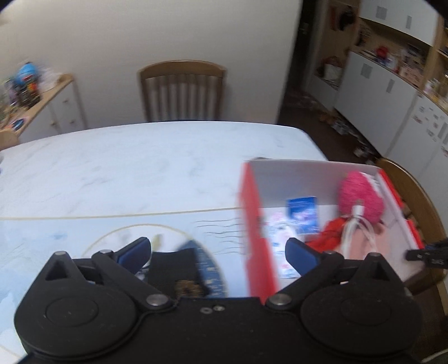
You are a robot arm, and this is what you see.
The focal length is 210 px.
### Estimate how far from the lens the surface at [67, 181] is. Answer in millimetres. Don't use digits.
Three hundred seventy-three millimetres.

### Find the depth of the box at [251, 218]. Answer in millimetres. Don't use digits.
Two hundred fifty-eight millimetres.

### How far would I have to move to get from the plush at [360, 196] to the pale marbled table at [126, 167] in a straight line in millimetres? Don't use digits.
Four hundred forty-one millimetres.

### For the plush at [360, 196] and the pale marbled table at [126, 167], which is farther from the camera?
The pale marbled table.

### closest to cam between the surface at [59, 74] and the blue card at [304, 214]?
The blue card at [304, 214].

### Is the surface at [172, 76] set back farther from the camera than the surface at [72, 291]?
Yes.

